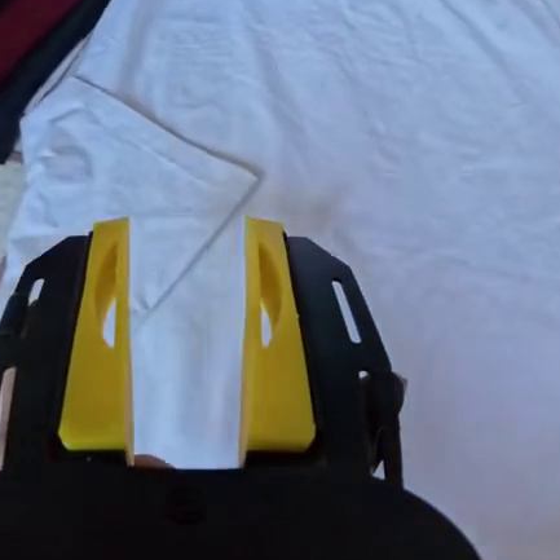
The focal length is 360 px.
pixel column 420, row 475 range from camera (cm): 17.9
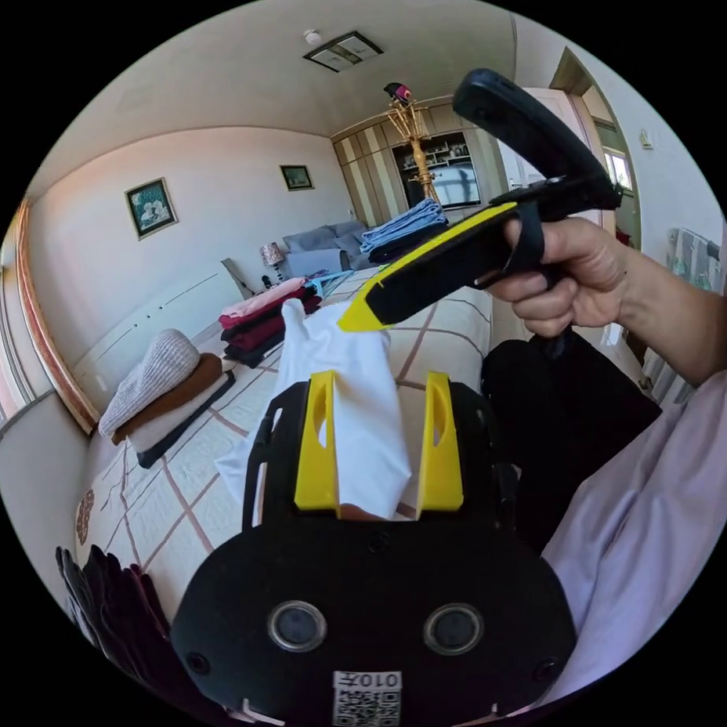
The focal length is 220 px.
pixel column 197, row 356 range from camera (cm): 50.5
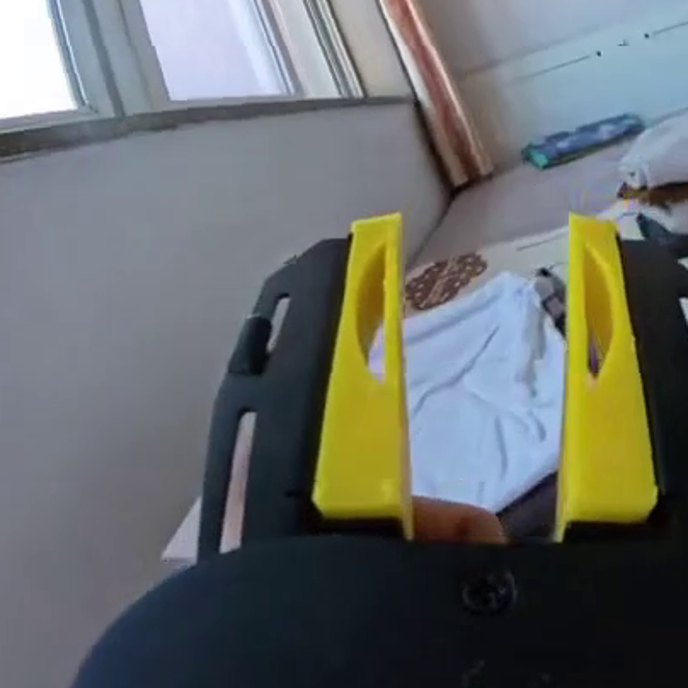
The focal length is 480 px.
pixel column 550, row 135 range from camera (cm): 215.7
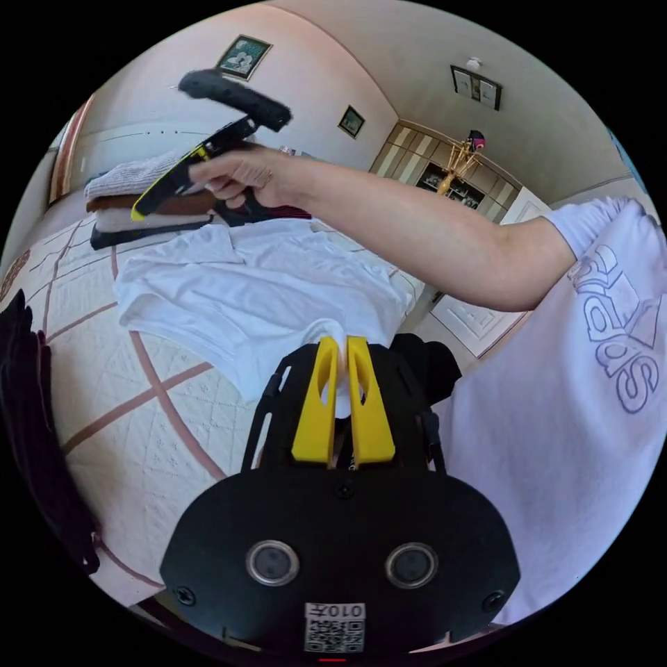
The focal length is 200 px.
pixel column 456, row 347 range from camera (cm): 231.7
